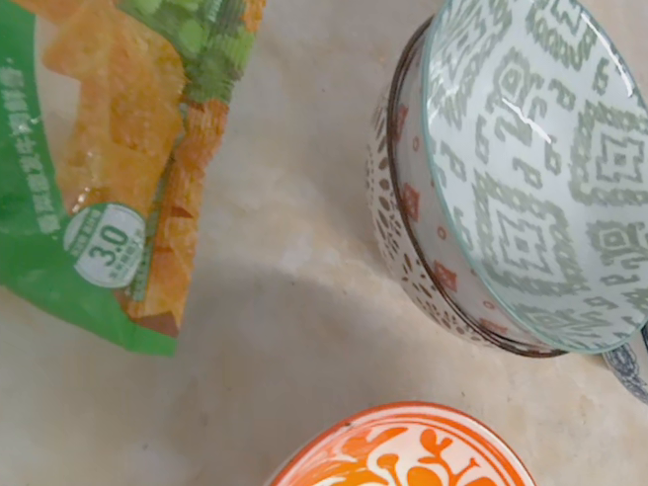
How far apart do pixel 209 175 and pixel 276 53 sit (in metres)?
0.052

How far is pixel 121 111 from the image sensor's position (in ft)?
0.606

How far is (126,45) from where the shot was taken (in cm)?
19.0

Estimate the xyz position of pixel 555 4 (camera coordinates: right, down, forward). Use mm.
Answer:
(80, -75, 226)

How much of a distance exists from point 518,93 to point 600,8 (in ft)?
0.539

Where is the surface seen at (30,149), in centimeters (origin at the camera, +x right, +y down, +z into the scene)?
(-6.4, -1.8, 17.4)

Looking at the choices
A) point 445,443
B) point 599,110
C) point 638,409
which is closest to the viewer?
point 445,443

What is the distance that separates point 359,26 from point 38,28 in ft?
0.429

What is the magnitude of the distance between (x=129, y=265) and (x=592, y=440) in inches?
8.83

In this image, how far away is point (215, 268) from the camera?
0.736ft

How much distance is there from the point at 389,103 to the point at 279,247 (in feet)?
0.206

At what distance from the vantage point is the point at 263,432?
219mm

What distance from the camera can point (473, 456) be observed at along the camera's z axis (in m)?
0.198

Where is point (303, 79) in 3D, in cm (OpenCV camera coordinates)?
(-0.4, -5.4, 25.8)

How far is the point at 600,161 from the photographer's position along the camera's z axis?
24.9cm

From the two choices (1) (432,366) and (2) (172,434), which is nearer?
(2) (172,434)

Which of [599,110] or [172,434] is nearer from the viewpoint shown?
[172,434]

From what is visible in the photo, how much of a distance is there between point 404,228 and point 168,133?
0.068 meters

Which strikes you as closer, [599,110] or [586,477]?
[599,110]

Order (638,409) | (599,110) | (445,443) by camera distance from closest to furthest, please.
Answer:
(445,443)
(599,110)
(638,409)

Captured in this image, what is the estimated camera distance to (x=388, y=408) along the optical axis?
0.176 m

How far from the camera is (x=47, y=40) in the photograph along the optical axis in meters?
0.178

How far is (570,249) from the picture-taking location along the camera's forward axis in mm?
248
